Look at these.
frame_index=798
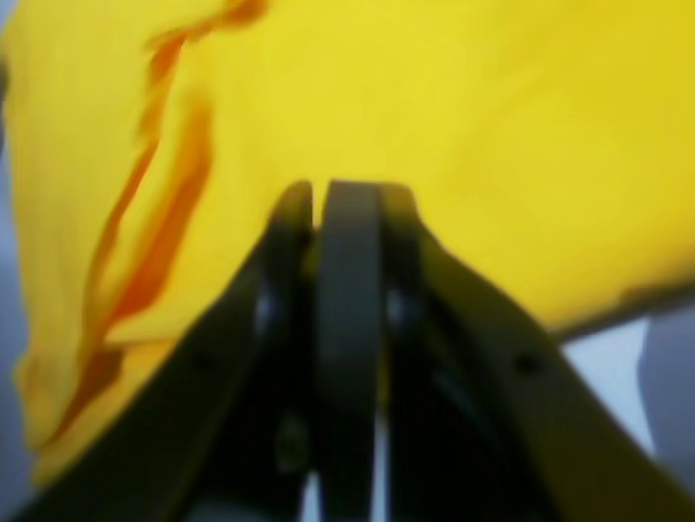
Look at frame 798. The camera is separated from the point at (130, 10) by 47.0 cm.
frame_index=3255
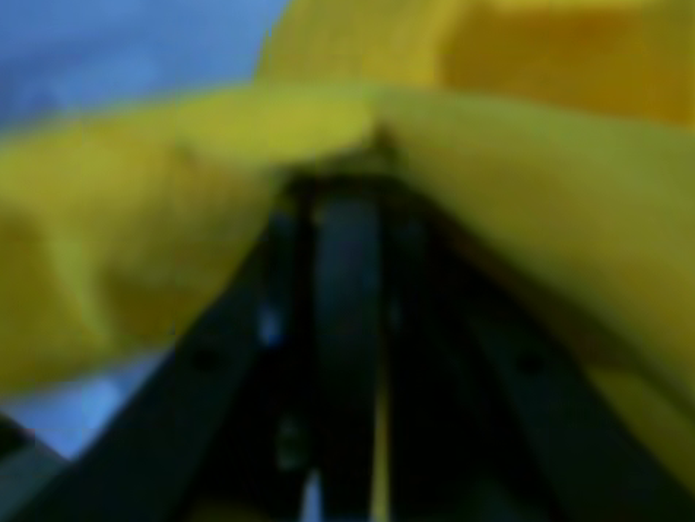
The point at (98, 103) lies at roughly 26.4 cm from the camera.
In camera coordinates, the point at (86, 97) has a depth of 26.8 cm.
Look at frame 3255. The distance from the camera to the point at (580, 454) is 6.9 cm.
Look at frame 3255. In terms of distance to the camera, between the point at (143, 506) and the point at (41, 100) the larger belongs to the point at (41, 100).
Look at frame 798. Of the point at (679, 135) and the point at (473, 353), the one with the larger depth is the point at (679, 135).
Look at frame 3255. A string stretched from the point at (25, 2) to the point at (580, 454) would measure 26.0 cm.
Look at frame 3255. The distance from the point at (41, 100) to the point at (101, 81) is 3.2 cm.
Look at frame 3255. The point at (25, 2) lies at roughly 27.2 cm from the camera.
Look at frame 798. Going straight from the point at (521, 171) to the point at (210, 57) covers 21.2 cm.
